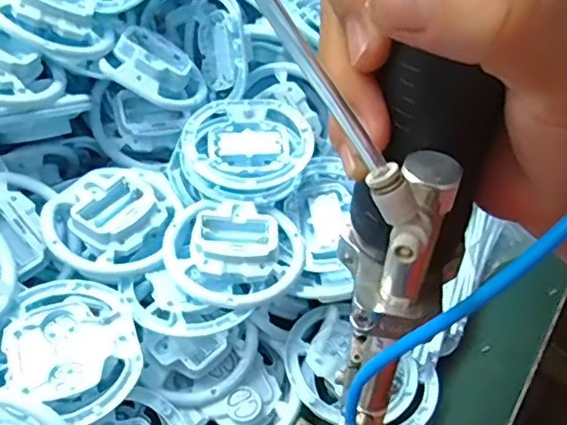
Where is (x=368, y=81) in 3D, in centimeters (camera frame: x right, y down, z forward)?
(2.3, -3.5, 15.7)

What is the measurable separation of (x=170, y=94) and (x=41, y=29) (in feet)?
0.36

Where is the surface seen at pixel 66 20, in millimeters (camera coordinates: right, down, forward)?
(-167, -148, 476)

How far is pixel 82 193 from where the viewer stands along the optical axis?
44.7 cm

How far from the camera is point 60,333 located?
1.306 feet

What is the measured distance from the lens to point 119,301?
41.1 cm

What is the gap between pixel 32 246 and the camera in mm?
435

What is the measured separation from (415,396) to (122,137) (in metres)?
0.33

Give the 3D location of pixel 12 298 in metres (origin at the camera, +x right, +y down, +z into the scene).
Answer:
(-0.181, 0.059, 0.399)

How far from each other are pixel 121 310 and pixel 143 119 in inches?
7.52

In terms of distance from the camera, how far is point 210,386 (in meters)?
0.43

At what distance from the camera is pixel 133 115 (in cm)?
52.3

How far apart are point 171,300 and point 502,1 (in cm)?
34.1

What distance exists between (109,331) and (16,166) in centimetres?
17.3

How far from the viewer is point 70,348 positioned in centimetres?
38.8

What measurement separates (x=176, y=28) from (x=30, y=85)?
0.17 meters

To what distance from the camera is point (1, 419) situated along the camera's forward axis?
34.7cm

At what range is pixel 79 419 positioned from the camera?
1.157 feet
